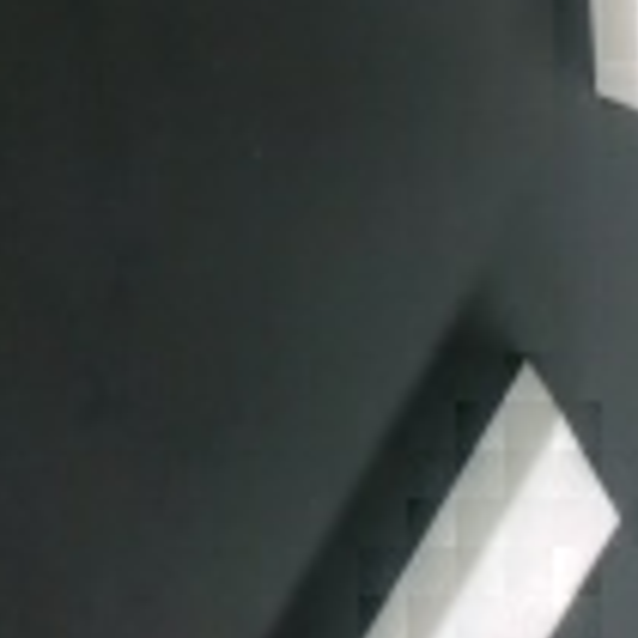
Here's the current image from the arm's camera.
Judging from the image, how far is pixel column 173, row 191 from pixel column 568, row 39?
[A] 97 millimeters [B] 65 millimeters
A
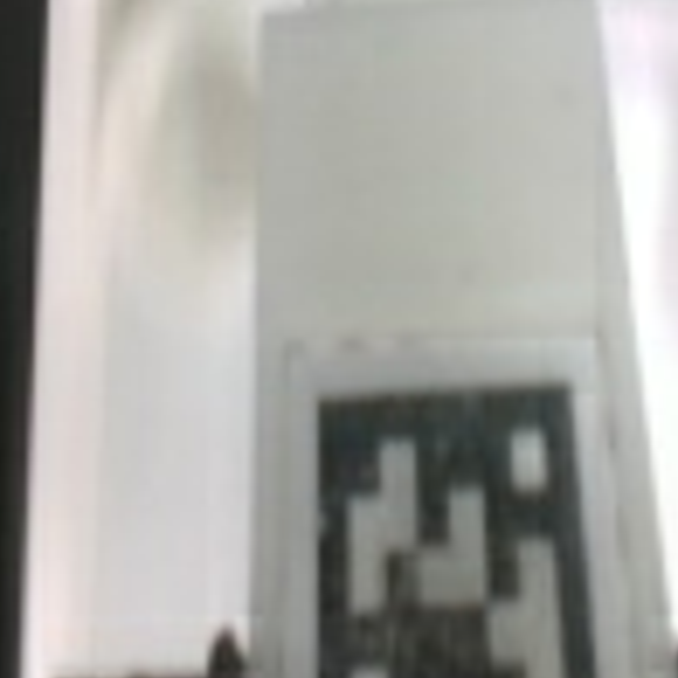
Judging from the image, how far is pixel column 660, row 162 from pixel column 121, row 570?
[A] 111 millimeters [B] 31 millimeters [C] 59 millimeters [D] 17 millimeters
A
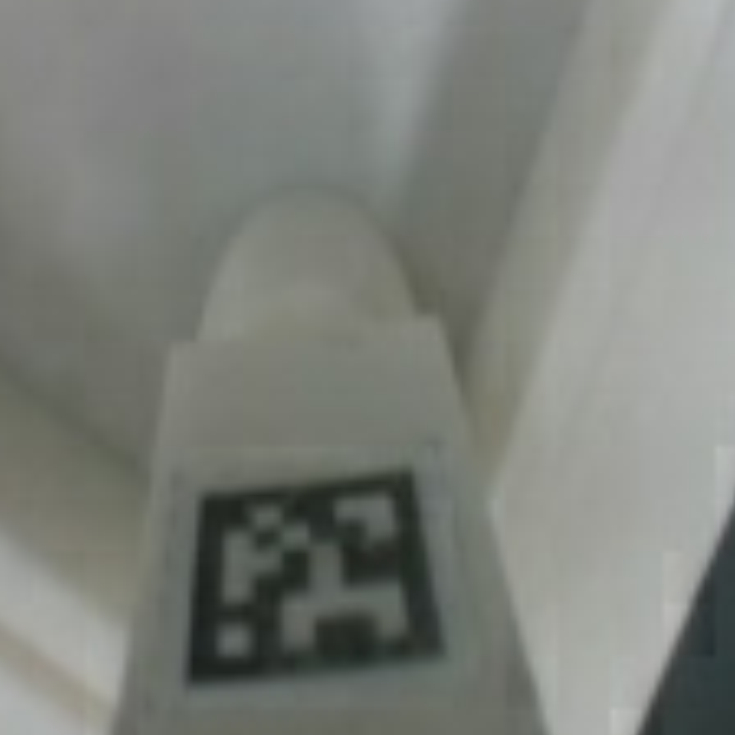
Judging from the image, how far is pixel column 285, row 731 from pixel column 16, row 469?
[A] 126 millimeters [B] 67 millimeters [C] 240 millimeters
B
